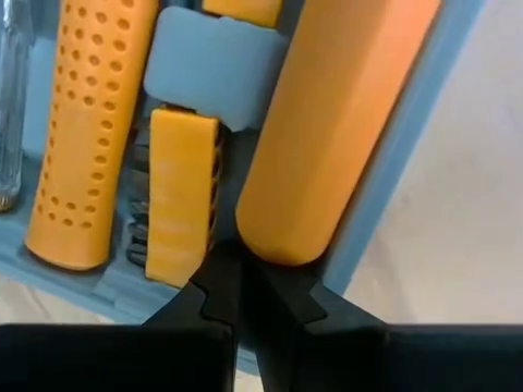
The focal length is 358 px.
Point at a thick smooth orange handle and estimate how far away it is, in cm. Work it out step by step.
Pixel: (328, 131)
Endpoints: (274, 96), (377, 141)
Size in pixels = √((377 − 274)² + (141 − 96)²) = 112 px
Actual size ≈ 2.4 cm
Distance from the camera = focal length × actual size ÷ size in pixels = 358 × 2.4 ÷ 112 = 7.7 cm
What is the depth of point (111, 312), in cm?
10.1
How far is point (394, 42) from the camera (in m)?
0.067
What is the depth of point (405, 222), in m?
0.097
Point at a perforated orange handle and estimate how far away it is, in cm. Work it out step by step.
Pixel: (89, 131)
Endpoints: (50, 125), (128, 137)
Size in pixels = √((128 − 50)² + (137 − 125)²) = 79 px
Actual size ≈ 2.1 cm
Distance from the camera = focal length × actual size ÷ size in pixels = 358 × 2.1 ÷ 79 = 9.5 cm
